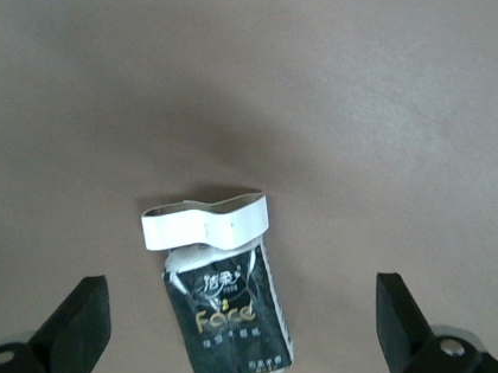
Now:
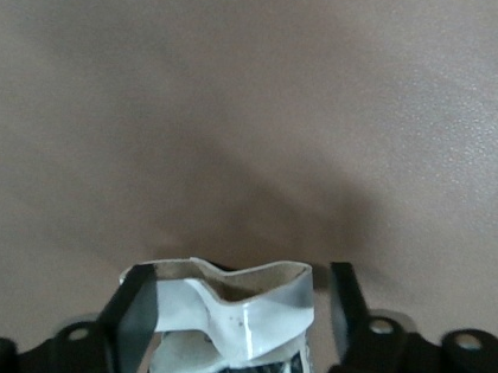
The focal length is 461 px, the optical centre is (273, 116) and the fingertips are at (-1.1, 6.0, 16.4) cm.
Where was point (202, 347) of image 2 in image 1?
[198, 251]
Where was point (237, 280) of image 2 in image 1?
[219, 207]
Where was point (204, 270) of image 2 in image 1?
[197, 205]
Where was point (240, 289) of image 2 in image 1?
[221, 211]
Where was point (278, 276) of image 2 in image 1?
[244, 201]
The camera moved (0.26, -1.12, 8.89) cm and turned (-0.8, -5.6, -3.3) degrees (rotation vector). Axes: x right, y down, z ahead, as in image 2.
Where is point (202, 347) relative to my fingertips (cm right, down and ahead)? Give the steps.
In image 1: (198, 251)
Lens distortion: small
Corrected for the turn = (198, 251) rotated by (0.8, 5.6, 3.3) degrees = (237, 239)
Disparity in y = 239 - 347 = -108 px
Pixels from centre = 239 - 116 = 123 px
Depth = (focal length * move down - pixels from centre * move ahead) / disparity = (461 * (-1.12) - 123 * 8.89) / (-108) = (-516.32 - 1093.47) / (-108) = -1609.79 / (-108) = 14.9 cm
Right of the camera = (x - centre x) * depth / focal length = (202 - 273) * 14.9 / 461 = -2.3 cm
Down from the camera = (y - centre y) * depth / focal length = (347 - 116) * 14.9 / 461 = 7.5 cm
From the fingertips = (right, down, depth) - fingertips = (-2.3, 7.5, 14.9) - (-1.1, 6.0, 16.4) = (-1.2, 1.5, -1.5) cm
Between the fingers? maybe
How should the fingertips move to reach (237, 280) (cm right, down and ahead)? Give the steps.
In image 1: (219, 207)
Lens distortion: small
Corrected for the turn = (219, 207) rotated by (0.8, 5.6, 3.3) degrees = (259, 198)
Disparity in y = 198 - 280 = -82 px
Pixels from centre = 198 - 116 = 82 px
Depth = (focal length * move down - pixels from centre * move ahead) / disparity = (461 * (-1.12) - 82 * 8.89) / (-82) = (-516.32 - 728.98) / (-82) = -1245.3 / (-82) = 15.2 cm
Right of the camera = (x - centre x) * depth / focal length = (237 - 273) * 15.2 / 461 = -1.2 cm
Down from the camera = (y - centre y) * depth / focal length = (280 - 116) * 15.2 / 461 = 5.4 cm
From the fingertips = (right, down, depth) - fingertips = (-1.2, 5.4, 15.2) - (-1.1, 6.0, 16.4) = (-0.1, -0.6, -1.2) cm
Between the fingers? yes
